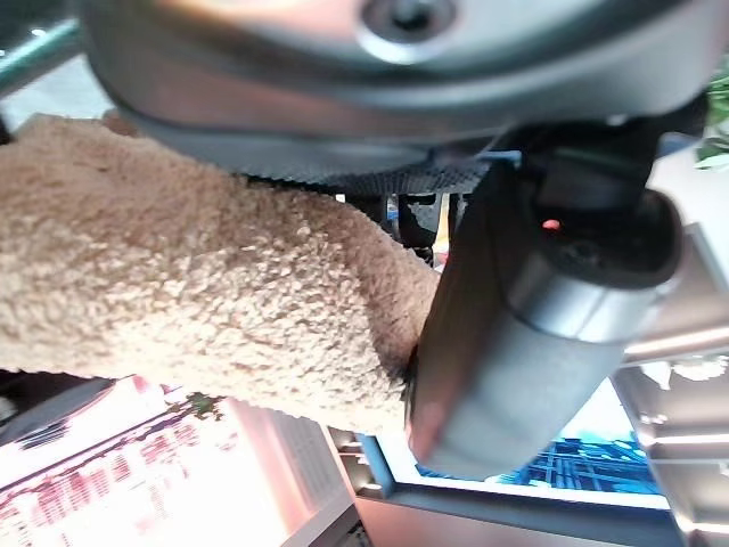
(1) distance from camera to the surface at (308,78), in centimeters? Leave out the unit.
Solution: 5.2
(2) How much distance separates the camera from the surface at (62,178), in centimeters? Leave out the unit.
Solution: 8.8
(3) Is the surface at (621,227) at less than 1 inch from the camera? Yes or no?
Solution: no
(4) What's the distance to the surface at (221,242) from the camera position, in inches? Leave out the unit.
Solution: 3.5
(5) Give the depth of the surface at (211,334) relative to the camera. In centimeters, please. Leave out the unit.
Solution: 8.9
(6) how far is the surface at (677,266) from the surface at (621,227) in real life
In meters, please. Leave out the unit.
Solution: 0.012
